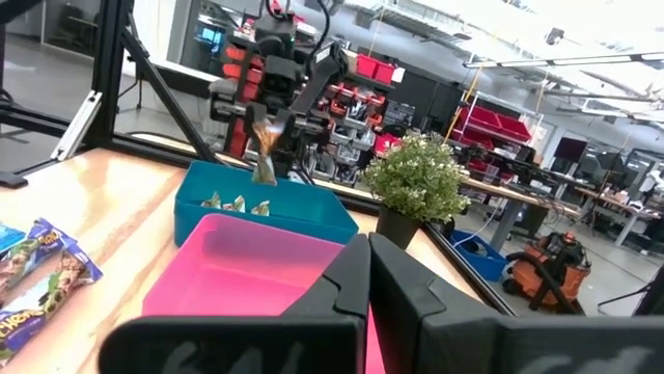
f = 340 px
> Which of the spot at (433,91) or the red tray near (244,264) is the shorter distance from the camera? Tell me briefly.
I'd say the red tray near (244,264).
> Is the spot at (613,68) located more distant from the camera compared to the spot at (334,284)? Write 1 for yes and 0 for no.
1
> For the log: distance between the red tray near (244,264) and the spot at (433,91)? Use centimetres. Tell me briefly.
Looks like 393.4cm.
> Tell me if the spot at (198,212) is nearer to the camera than 20cm. Write 1 for yes and 0 for no.
0
> Report the depth value at the spot at (111,54). Use centimetres. Tell me briefly.
Roughly 61.4cm.
> Tell me the distance between the camera and the spot at (240,265). Use centimetres. Tell me briefly.
Approximately 41.7cm.
> What's the distance from my viewpoint to the spot at (555,110)? Use centimetres. Tell me briefly.
Roughly 457.6cm from the viewpoint.
